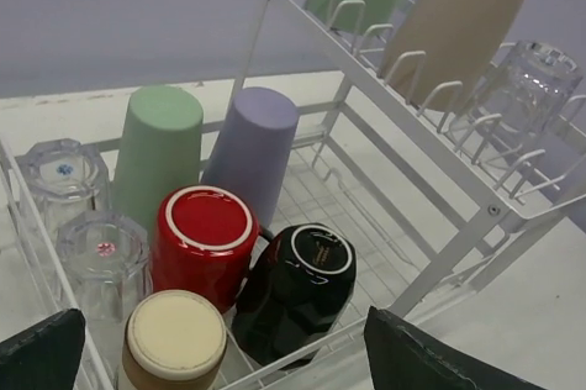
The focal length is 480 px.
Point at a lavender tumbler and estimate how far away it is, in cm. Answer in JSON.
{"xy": [247, 162], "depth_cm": 43.0}
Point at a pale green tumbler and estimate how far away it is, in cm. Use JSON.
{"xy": [162, 128], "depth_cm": 37.0}
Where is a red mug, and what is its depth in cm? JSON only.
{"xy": [206, 227], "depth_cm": 37.3}
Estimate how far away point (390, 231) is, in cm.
62.1
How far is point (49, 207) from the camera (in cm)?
36.2
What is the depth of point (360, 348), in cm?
49.8
